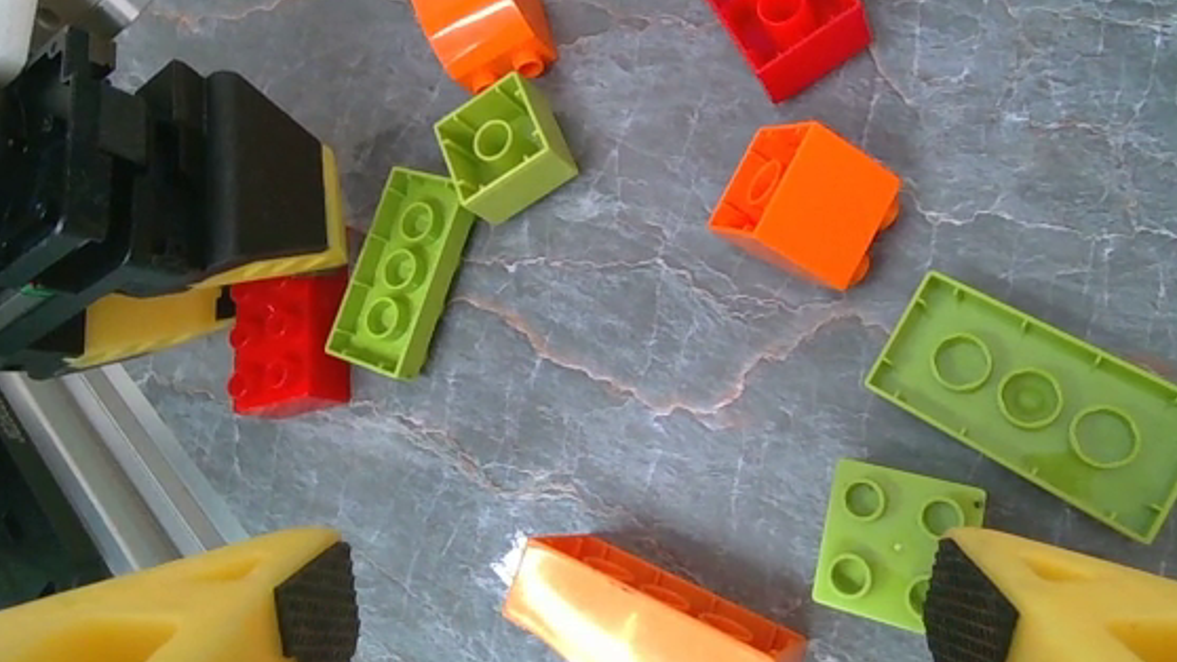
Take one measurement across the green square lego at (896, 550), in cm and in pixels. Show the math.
Actual size ≈ 3.2 cm
Endpoints: (880, 623), (914, 473)
Apparent size = sqrt((914 - 880)^2 + (623 - 473)^2) = 154 px
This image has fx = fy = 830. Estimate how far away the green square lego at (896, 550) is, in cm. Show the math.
Depth = focal length * actual size / apparent size = 830 * 3.2 / 154 = 17.2 cm
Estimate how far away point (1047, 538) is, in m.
0.180
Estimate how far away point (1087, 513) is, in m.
0.170
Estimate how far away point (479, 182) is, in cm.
25.1
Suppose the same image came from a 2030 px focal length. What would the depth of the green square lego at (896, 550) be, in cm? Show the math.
Depth = focal length * actual size / apparent size = 2030 * 3.2 / 154 = 42.2 cm
